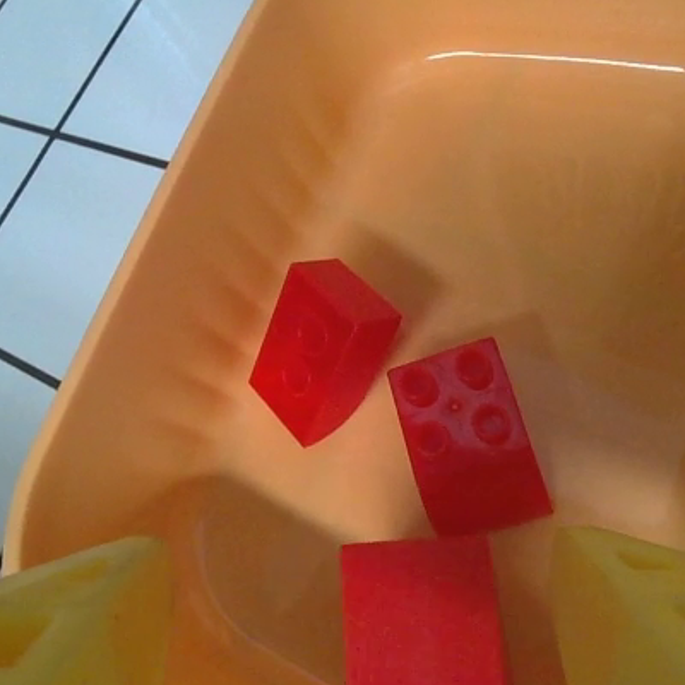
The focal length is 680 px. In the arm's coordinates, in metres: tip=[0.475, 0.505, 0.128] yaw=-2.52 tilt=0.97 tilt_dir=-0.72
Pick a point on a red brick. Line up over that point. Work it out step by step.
Red brick: pixel (423, 639)
Where the gripper would land: (457, 602)
Error right in the image ≈ -0.009 m
Error up in the image ≈ -0.007 m
Image right, in the arm's axes = (cos(yaw), sin(yaw)) = (cos(-2.52), sin(-2.52)) = (-0.813, -0.582)
Image up, in the arm's axes = (-sin(yaw), cos(yaw)) = (0.582, -0.813)
Move = error right × image right + error up × image up = -0.009 × (-0.813, -0.582) + (-0.007) × (0.582, -0.813) = (0.003, 0.011) m
New position = tip + move = (0.475, 0.505) + (0.003, 0.011) = (0.478, 0.516) m
Distance to move = √(0.003² + 0.011²) = 0.011 m
Lined up already (within 0.02 m)? 0.011 < 0.02, so yes
